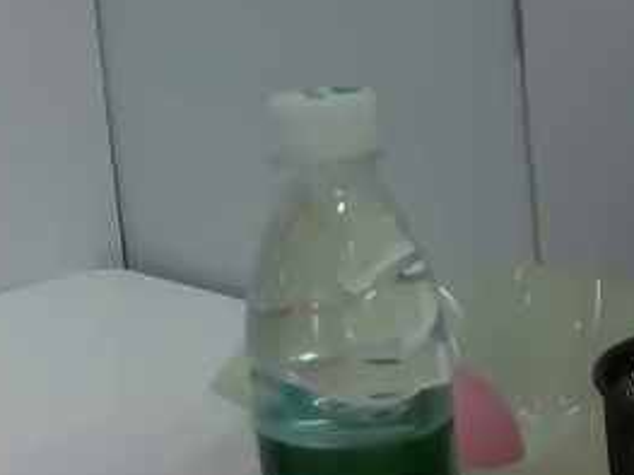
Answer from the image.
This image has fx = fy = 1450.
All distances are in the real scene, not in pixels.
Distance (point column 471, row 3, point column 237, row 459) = 24.0cm
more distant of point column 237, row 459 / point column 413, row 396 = point column 237, row 459
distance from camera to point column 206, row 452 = 66.2cm
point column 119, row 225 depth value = 102.2cm
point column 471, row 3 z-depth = 69.8cm
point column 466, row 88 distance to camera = 71.4cm
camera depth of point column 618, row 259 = 66.6cm
